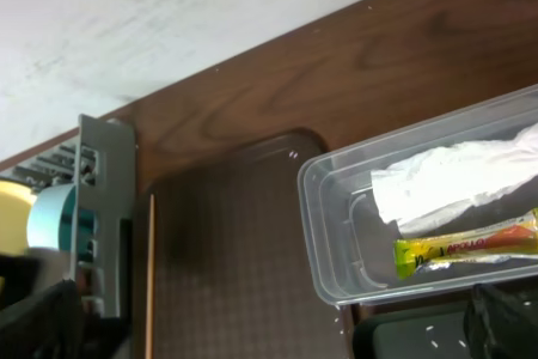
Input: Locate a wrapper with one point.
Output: 477,245
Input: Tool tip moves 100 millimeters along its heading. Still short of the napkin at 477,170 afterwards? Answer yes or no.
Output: Yes.
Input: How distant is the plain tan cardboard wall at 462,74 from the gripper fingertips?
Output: There isn't a plain tan cardboard wall in this view.
